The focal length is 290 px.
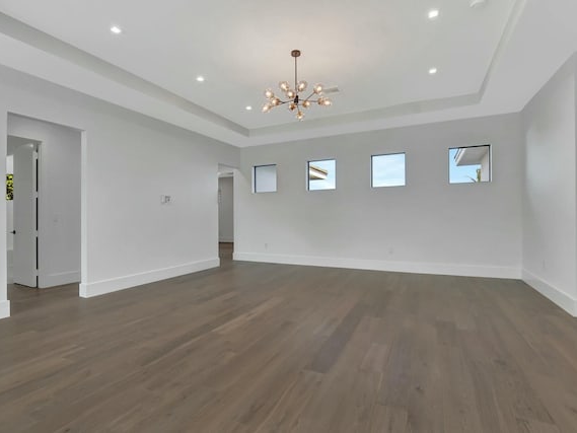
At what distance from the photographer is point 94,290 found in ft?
14.5

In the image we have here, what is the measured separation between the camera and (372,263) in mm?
6352

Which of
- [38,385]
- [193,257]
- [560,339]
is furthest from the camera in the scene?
[193,257]

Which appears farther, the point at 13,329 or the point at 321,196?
the point at 321,196

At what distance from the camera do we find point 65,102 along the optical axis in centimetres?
409

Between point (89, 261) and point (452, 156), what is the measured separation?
6811 mm

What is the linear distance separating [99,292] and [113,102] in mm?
3053

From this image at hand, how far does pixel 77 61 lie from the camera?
11.5 feet

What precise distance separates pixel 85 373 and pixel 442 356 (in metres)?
2.91

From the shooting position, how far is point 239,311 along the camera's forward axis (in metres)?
3.66

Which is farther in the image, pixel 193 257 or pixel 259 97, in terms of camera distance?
pixel 193 257

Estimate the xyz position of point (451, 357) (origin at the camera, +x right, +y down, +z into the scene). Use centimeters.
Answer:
(140, 121, 244)

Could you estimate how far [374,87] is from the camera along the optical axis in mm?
4677

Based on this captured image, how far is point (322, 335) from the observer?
293 cm

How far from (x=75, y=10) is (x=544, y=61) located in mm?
5313

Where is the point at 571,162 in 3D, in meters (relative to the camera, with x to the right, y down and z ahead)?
(3.40, -0.65, 3.43)

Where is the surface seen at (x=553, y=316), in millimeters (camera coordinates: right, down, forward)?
(3132, 1188, 3379)

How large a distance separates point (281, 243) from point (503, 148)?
16.7ft

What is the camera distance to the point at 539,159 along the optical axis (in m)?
4.39

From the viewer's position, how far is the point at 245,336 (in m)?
2.92

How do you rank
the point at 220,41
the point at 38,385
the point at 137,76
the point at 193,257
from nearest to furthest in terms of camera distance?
the point at 38,385
the point at 220,41
the point at 137,76
the point at 193,257

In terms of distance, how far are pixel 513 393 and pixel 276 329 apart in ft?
6.62

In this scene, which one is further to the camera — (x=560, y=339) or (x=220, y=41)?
(x=220, y=41)
